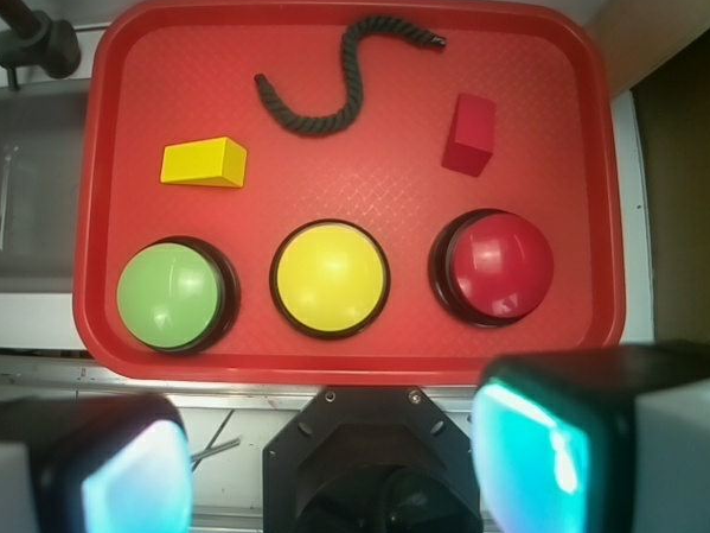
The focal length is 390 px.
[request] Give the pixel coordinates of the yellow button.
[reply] x=330, y=278
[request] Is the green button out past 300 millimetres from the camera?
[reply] No.
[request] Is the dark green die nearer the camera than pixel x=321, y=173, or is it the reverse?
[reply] Dark green die not found.
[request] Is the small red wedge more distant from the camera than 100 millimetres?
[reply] Yes.
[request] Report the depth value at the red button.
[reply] Around 272 millimetres.
